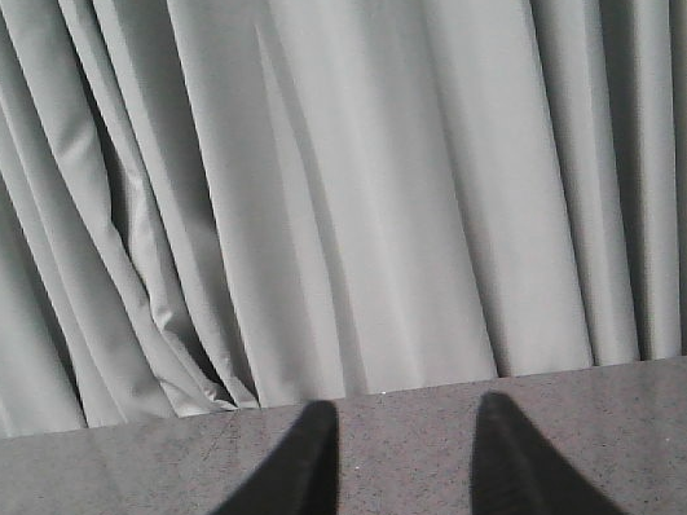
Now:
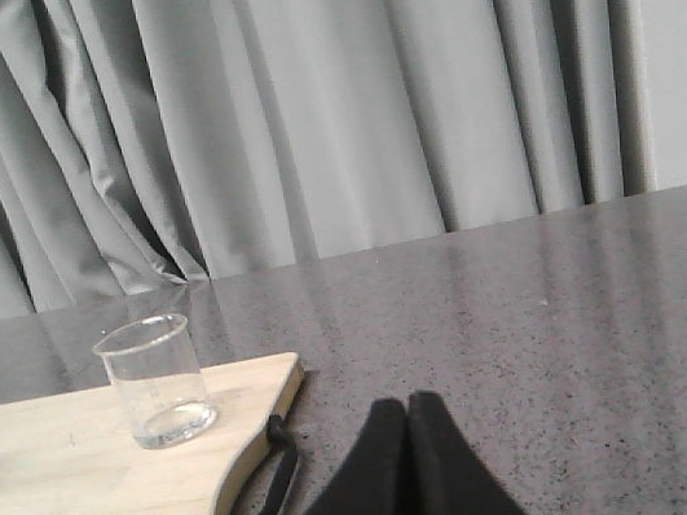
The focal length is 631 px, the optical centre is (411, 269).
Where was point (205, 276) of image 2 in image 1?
[255, 403]
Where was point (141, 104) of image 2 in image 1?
[204, 243]
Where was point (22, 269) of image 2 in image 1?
[77, 388]
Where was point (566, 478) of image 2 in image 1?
out of view
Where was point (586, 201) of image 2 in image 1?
[642, 355]
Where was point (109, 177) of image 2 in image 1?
[168, 312]
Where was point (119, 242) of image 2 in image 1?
[174, 369]
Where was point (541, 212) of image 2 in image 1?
[596, 364]
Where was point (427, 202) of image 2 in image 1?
[480, 345]
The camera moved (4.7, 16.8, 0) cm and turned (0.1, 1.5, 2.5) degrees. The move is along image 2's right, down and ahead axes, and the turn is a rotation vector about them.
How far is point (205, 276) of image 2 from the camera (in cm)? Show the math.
In image 1: (255, 403)
Lens distortion: small
With the camera's turn undone = (255, 403) rotated by (-0.1, -1.5, -2.5) degrees = (243, 412)
Disparity in y = 412 − 276 = 136 px
Pixels from centre = 412 − 269 = 143 px
Depth = (focal length × move down − pixels from centre × move ahead) ÷ disparity = (631 × 16.8 − 143 × 0) ÷ 136 = (10600.8 − 0) ÷ 136 = 10600.8 ÷ 136 = 77.9 cm
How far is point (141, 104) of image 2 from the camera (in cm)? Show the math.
In image 1: (204, 243)
Lens distortion: small
With the camera's turn undone = (204, 243) rotated by (-0.1, -1.5, -2.5) degrees = (185, 253)
Disparity in y = 253 − 104 = 149 px
Pixels from centre = 253 − 269 = -16 px
Depth = (focal length × move down − pixels from centre × move ahead) ÷ disparity = (631 × 16.8 − (-16) × 0) ÷ 149 = (10600.8 − 0) ÷ 149 = 10600.8 ÷ 149 = 71.1 cm
